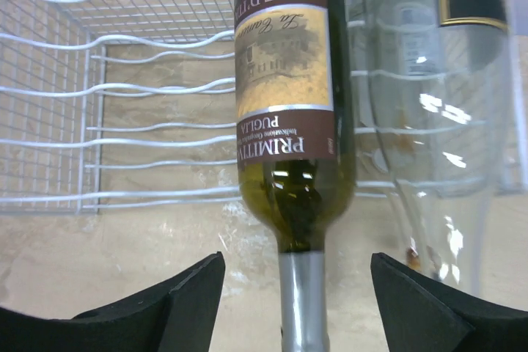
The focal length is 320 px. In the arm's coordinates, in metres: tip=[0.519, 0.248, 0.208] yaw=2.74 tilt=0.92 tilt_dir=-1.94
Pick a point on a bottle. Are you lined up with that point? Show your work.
Bottle: pixel (295, 147)
Spot straight below the gripper: (301, 254)
Gap right in the picture ≈ -0.001 m
Gap up in the picture ≈ 0.055 m
Picture right, in the arm's axes = (cos(yaw), sin(yaw)) = (cos(2.74), sin(2.74)) = (-0.920, 0.391)
Picture up, in the arm's axes = (-sin(yaw), cos(yaw)) = (-0.391, -0.920)
Move = gap right × picture right + gap up × picture up = -0.001 × (-0.920, 0.391) + 0.055 × (-0.391, -0.920) = (-0.021, -0.051) m
Target = tip + move = (0.519, 0.248) + (-0.021, -0.051) = (0.498, 0.197) m
Distance to move = √((-0.021)² + (-0.051)²) = 0.055 m
Lined up (within 0.02 m)? 0.055 ≥ 0.02, so no
